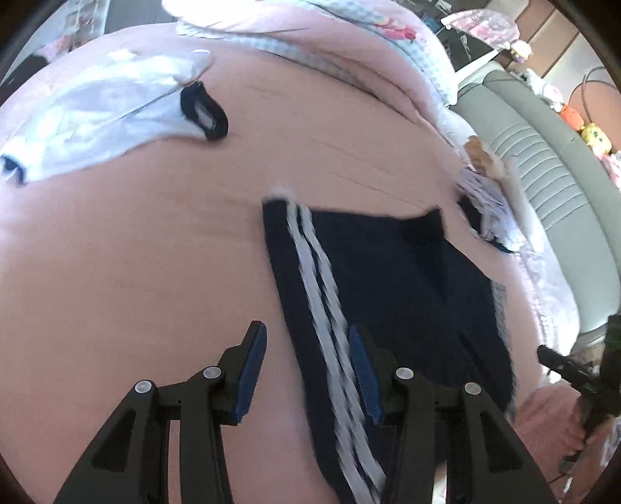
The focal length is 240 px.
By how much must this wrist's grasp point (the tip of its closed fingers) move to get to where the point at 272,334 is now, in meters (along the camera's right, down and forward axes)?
(-0.024, 0.014, 0.027)

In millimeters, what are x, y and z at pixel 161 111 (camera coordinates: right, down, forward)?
(-169, -176, 197)

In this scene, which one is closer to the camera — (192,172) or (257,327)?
(257,327)

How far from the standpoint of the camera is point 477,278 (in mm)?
288

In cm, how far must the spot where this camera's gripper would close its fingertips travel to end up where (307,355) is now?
3.6

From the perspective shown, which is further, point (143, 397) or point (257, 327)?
point (257, 327)

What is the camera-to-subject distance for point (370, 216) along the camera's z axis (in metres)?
0.248

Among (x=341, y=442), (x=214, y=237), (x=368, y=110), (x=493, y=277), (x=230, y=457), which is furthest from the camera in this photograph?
(x=368, y=110)

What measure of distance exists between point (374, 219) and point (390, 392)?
0.679 ft

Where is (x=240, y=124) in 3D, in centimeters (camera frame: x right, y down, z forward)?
(-8.3, -17.5, 25.6)

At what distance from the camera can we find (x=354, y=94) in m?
0.500

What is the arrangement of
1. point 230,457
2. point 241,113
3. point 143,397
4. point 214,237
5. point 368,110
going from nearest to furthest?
point 143,397, point 230,457, point 214,237, point 241,113, point 368,110

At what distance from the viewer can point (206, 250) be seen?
0.167 metres

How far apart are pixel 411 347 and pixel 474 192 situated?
0.392 metres

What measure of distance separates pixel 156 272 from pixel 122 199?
0.080 meters

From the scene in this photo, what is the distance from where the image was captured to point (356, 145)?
339 mm

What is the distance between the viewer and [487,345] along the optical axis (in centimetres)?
23.3

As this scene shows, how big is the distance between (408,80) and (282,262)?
0.683 metres

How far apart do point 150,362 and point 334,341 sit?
12.5 centimetres

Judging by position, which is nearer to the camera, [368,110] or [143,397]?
[143,397]

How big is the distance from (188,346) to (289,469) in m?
0.107

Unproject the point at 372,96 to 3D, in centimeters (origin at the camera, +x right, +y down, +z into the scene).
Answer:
(19.2, -49.9, 56.8)

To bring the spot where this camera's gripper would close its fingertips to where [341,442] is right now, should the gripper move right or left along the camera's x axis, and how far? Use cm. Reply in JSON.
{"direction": "right", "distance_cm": 2.3}

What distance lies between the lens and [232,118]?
0.842 ft

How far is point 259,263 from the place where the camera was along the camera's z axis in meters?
0.180

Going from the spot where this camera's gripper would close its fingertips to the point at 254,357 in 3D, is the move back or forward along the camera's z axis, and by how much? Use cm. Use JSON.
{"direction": "back", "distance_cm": 3.6}

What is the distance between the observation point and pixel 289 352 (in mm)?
157
